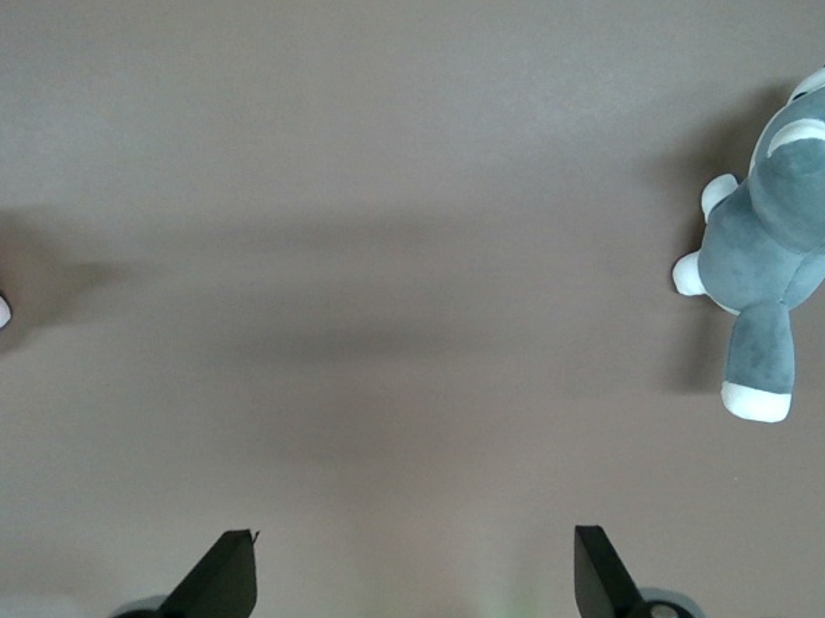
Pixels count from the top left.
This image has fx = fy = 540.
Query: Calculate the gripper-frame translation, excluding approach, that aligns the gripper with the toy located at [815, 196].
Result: The lateral and vertical move bringing the gripper in line with the toy located at [815, 196] is 0.256 metres to the right and 0.131 metres up.
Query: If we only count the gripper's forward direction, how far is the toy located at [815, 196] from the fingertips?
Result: The gripper's remaining advance to be level with the toy located at [815, 196] is 0.207 metres.
